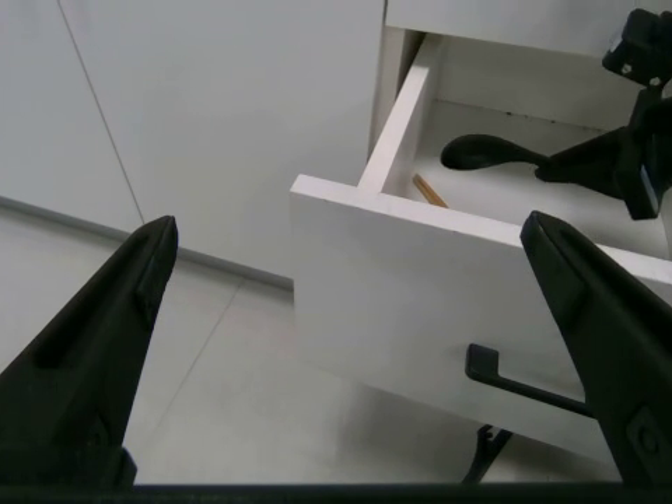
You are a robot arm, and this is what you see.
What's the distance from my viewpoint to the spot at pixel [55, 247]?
88.3 cm
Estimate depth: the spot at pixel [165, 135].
61.6 cm
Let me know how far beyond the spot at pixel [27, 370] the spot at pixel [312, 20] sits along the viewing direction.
38.0 cm
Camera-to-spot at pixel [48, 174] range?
75.9 cm
